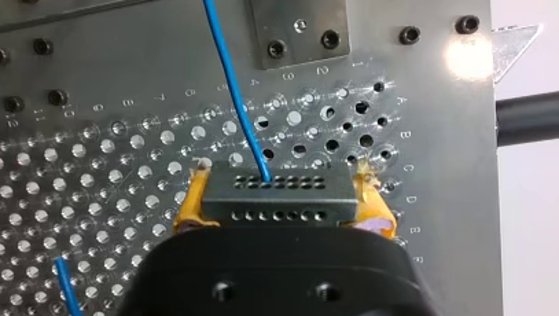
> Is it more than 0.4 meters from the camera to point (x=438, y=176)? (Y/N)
N.
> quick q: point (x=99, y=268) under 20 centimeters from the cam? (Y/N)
N.
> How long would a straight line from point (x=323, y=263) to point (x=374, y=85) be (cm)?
17.8 centimeters.
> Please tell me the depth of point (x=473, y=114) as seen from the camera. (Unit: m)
0.236 meters.
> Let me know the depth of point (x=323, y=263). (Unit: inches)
3.0 inches.
